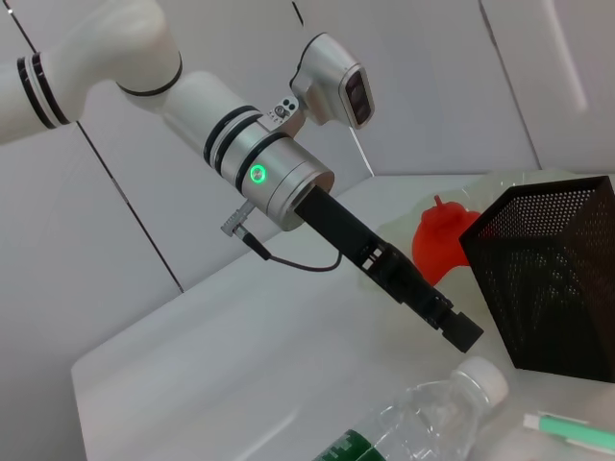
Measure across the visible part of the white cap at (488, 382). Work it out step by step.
Real size ≈ 3.3 cm
Edge pixels: (463, 361), (505, 397)
Size in pixels = √((505 − 463)² + (397 − 361)²) = 55 px
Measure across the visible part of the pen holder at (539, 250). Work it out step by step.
Real size ≈ 12.6 cm
Edge pixels: (537, 184), (537, 370)
Size in pixels = 370 − 184 = 186 px
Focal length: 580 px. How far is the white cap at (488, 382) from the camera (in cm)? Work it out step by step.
Distance from the camera = focal length × real size / size in pixels = 580 × 3.3 / 55 = 34.8 cm
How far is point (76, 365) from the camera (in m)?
0.86
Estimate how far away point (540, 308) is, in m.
0.37
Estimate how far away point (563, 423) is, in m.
0.34
